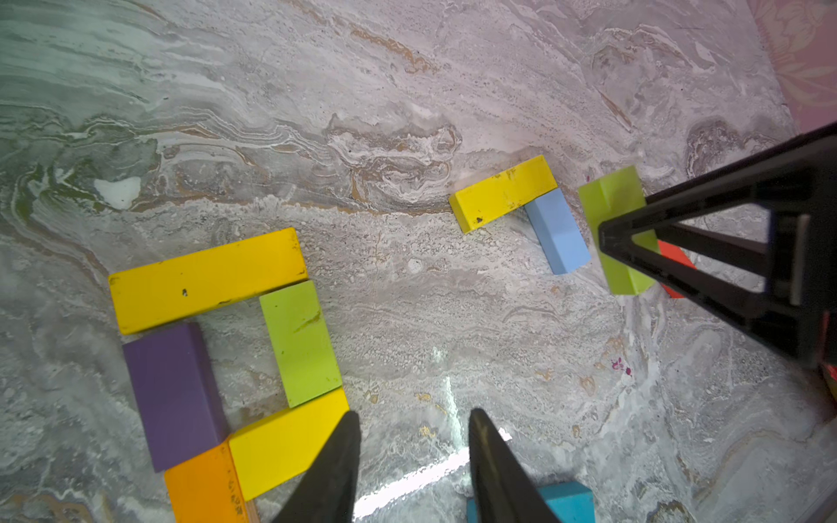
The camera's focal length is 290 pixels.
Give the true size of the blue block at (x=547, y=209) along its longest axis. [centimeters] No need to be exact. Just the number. 6
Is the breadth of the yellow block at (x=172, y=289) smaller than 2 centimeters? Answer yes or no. No.
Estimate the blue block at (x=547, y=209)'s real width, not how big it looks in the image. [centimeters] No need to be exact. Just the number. 3
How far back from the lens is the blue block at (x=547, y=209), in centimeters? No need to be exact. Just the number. 23
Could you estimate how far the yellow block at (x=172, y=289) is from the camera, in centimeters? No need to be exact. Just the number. 15
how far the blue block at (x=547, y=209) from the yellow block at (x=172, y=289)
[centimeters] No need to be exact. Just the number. 25
